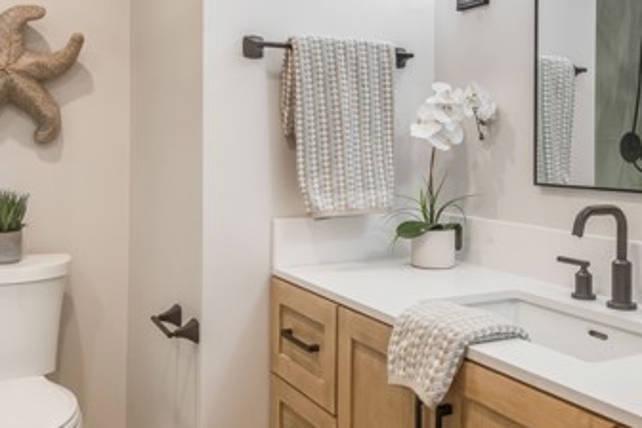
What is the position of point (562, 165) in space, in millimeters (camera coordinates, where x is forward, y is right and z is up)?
(1803, 626, 127)

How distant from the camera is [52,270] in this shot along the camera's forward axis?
2372mm

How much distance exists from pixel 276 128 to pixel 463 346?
0.95 m

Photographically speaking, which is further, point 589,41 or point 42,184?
point 42,184

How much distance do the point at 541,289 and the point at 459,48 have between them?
0.81m

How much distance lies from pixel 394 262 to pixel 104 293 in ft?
3.95

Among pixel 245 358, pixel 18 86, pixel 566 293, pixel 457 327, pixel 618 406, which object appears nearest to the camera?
pixel 618 406

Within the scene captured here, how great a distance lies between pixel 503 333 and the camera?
128 centimetres

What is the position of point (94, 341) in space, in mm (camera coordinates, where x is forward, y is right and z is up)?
(2705, -843, -467)

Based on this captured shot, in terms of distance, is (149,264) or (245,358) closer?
(245,358)

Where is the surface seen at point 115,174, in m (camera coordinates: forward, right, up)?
(2.66, -0.77, 0.15)

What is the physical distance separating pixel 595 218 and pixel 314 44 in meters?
0.86

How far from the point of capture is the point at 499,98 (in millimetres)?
2000

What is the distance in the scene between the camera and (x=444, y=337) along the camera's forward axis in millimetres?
1267

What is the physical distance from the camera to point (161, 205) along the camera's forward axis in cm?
227

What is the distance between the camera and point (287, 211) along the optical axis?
2.02 metres

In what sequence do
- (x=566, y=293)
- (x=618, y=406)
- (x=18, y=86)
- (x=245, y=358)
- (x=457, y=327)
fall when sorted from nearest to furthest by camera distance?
1. (x=618, y=406)
2. (x=457, y=327)
3. (x=566, y=293)
4. (x=245, y=358)
5. (x=18, y=86)

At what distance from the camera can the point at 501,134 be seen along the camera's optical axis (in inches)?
78.5

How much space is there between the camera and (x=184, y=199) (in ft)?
6.69

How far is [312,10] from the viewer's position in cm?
200

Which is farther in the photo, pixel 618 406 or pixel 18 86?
pixel 18 86

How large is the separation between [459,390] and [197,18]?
120cm

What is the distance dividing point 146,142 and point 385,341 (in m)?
1.31
